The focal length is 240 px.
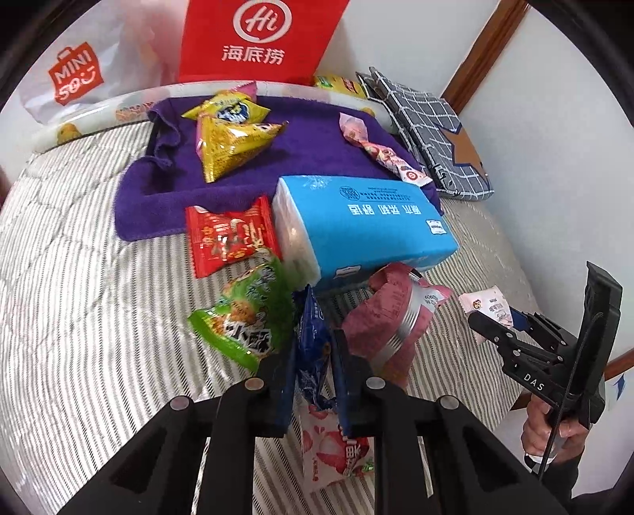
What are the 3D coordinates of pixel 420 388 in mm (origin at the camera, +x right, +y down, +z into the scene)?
(96, 100, 185)

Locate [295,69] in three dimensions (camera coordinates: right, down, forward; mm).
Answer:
(-28, -336, 290)

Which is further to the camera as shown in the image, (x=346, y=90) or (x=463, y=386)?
(x=346, y=90)

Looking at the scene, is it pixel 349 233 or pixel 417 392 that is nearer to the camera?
pixel 349 233

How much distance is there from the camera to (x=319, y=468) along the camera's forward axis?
0.409ft

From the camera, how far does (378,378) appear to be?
77 millimetres

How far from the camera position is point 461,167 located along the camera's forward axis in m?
0.407

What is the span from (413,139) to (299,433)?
0.442 m

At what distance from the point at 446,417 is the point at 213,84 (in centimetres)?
39.9

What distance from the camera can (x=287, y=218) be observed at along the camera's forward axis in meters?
0.171

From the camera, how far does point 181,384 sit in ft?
0.433

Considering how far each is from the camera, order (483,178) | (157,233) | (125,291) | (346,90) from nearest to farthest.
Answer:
1. (125,291)
2. (157,233)
3. (346,90)
4. (483,178)

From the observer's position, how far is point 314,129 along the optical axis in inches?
12.34

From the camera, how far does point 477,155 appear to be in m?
0.433

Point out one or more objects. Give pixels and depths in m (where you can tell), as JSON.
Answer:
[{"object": "white plastic bag", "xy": [79, 71]}, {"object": "purple towel", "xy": [309, 147], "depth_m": 0.288}, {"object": "red packet", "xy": [230, 236], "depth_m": 0.169}, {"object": "blue tissue pack", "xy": [365, 222], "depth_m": 0.167}, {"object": "dark blue snack packet", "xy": [313, 341], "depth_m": 0.111}, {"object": "strawberry packet", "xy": [333, 448], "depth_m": 0.128}]

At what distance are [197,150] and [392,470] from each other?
0.282 m

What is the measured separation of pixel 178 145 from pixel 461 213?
437mm

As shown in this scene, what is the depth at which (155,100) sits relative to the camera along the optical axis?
209 mm
